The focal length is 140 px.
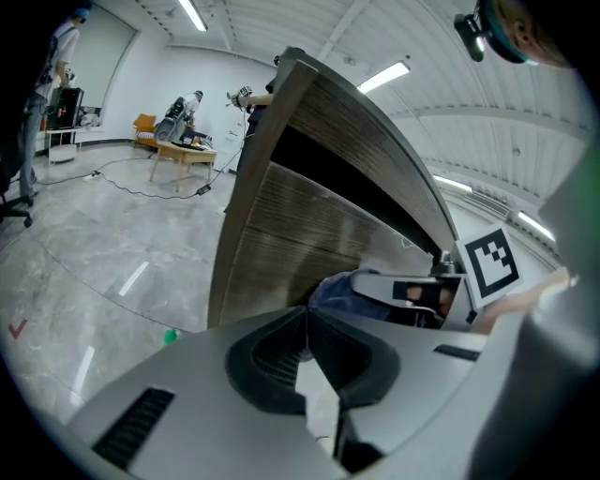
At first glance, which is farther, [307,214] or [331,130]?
[307,214]

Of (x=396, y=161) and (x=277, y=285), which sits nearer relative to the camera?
(x=396, y=161)

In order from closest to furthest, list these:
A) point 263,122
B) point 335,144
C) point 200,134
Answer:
point 263,122 → point 335,144 → point 200,134

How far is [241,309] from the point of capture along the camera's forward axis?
186 millimetres

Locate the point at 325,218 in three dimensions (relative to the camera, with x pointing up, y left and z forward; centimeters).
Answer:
(2.2, -2.4, 14.2)

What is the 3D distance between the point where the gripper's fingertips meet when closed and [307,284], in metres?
0.079

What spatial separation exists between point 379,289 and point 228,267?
16.8 centimetres

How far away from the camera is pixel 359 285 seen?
0.534 ft

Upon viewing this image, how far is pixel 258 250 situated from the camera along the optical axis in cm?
14.1

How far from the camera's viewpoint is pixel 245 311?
0.190m

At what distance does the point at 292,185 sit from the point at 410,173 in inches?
5.65

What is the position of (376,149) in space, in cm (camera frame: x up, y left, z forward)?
(8.8, -7.1, 11.5)

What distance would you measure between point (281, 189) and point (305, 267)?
97mm

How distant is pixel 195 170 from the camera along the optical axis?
2.065 meters

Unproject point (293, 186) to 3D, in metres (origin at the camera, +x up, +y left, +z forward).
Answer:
(0.046, 0.007, 0.116)

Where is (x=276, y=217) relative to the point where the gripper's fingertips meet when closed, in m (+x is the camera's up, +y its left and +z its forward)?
(0.074, 0.032, 0.017)

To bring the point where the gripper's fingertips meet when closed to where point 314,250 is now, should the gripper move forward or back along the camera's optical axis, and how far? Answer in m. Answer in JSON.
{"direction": "forward", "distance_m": 0.051}

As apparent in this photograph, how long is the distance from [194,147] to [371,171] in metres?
2.205

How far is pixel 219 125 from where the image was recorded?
2.265 m

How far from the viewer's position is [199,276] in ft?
2.153

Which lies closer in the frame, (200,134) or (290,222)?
(290,222)

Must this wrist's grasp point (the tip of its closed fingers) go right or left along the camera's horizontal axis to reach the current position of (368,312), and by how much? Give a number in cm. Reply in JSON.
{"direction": "right", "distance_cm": 7.3}

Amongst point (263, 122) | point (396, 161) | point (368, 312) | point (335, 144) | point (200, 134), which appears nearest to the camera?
point (263, 122)

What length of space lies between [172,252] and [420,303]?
1046 mm

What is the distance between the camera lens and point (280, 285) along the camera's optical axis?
0.177m

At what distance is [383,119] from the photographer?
0.101 m

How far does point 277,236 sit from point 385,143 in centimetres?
14.4
